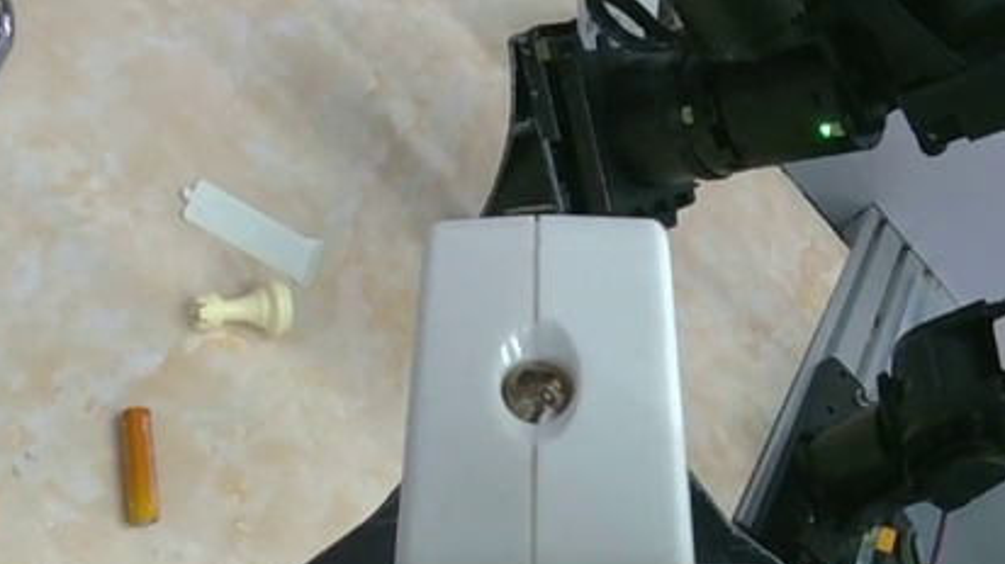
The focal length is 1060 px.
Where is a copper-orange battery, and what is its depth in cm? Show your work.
Pixel: (139, 455)
Endpoints: (134, 409), (144, 523)
Apparent span = sqrt((144 - 134)^2 + (523 - 409)^2) = 114 px
Physical span: about 4.2 cm
Depth = focal length * physical span / apparent span = 1060 * 4.2 / 114 = 39.1 cm
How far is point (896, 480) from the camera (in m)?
0.587
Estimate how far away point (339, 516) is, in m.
0.432
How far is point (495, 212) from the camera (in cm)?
50.8
